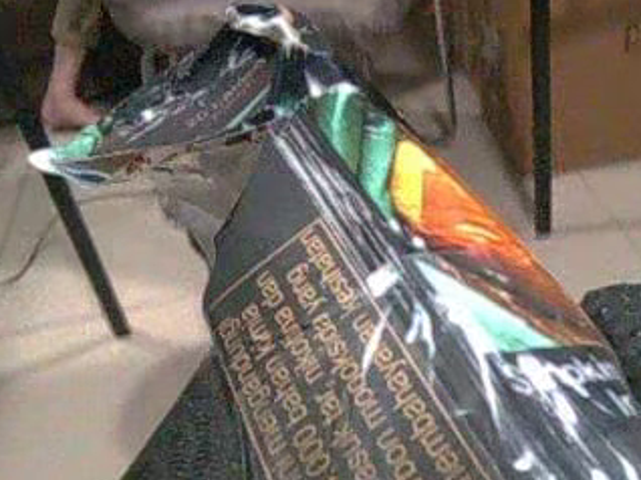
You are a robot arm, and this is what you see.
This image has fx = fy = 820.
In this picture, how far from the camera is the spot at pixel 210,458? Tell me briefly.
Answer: Roughly 0.065m from the viewpoint.
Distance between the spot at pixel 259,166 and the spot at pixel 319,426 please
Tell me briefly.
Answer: ~0.028m
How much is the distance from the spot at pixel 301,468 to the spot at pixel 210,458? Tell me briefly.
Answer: The distance is about 0.008m.
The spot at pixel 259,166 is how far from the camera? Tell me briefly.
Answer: Depth: 0.079m.
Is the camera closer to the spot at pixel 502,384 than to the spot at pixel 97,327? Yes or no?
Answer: Yes
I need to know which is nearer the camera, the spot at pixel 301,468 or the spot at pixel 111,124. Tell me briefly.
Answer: The nearer one is the spot at pixel 301,468.
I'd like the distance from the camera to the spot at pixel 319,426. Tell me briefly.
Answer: Estimated at 0.061m.
